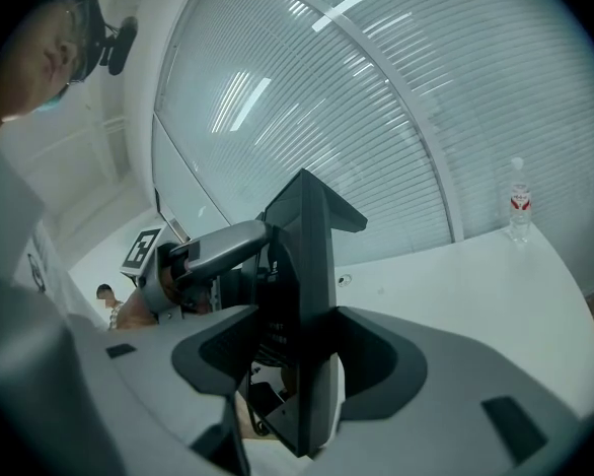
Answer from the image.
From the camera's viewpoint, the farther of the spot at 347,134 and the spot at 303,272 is the spot at 347,134.
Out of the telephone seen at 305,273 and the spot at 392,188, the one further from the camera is the spot at 392,188.
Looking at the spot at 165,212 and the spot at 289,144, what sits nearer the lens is the spot at 289,144.
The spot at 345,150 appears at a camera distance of 44.4 centimeters.
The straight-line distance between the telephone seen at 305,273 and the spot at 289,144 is 55.8 centimeters.
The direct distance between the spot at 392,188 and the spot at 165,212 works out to 298.3 centimeters.
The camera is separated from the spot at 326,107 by 38.2 centimeters.
